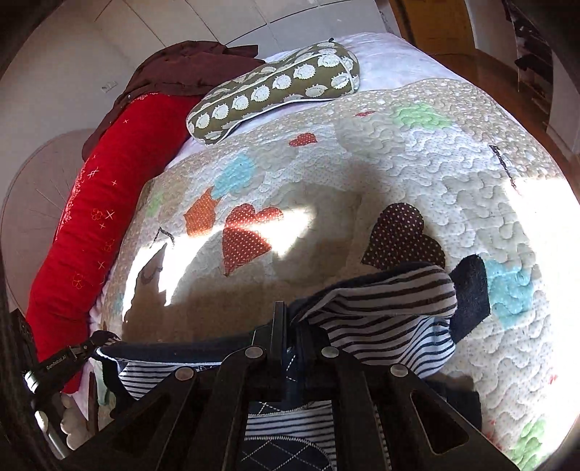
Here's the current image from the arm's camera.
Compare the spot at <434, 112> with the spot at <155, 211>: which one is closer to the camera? The spot at <434, 112>
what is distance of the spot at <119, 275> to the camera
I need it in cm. 38.0 centimetres
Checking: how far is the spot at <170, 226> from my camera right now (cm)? 35.2 centimetres
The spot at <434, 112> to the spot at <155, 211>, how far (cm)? 53.0 centimetres
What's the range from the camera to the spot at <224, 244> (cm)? 25.5 centimetres
